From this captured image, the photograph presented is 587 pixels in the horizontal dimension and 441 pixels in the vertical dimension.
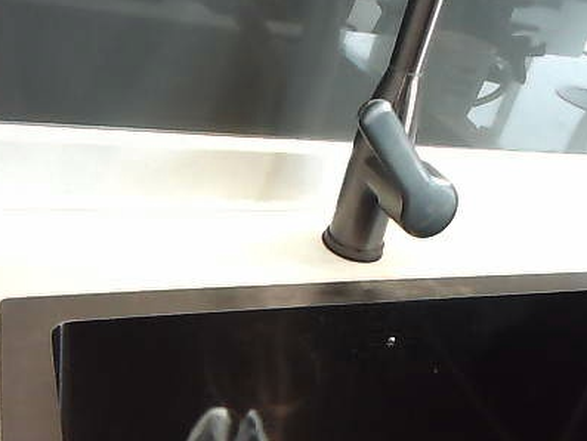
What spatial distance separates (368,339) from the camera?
45.8cm

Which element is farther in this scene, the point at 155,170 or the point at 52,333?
the point at 155,170

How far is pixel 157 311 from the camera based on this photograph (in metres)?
0.389

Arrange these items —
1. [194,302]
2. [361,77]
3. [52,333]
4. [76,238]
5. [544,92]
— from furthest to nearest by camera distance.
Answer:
[544,92]
[361,77]
[76,238]
[194,302]
[52,333]

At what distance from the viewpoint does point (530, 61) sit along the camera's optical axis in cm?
58.3

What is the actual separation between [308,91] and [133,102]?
5.26 inches

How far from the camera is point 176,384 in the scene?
412 millimetres

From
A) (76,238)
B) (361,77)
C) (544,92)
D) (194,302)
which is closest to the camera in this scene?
(194,302)

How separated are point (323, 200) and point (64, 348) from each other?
24.8 centimetres

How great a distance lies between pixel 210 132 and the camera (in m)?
0.507

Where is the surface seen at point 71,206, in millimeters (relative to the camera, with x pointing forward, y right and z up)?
(481, -158, 10)

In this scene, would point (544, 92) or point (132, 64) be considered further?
point (544, 92)

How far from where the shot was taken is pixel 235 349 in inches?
16.43

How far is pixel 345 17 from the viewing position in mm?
496

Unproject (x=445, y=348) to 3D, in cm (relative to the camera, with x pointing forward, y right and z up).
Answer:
(49.1, 11.0, -9.2)

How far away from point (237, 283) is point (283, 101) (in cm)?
15.3

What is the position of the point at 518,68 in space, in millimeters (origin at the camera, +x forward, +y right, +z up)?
(582, 198, 133)

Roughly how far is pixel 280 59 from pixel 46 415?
296mm

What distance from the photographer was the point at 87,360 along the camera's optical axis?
0.379m

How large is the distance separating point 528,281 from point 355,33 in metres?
0.232

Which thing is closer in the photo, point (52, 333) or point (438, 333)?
point (52, 333)

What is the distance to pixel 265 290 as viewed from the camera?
0.430 metres

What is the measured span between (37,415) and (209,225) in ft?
0.718
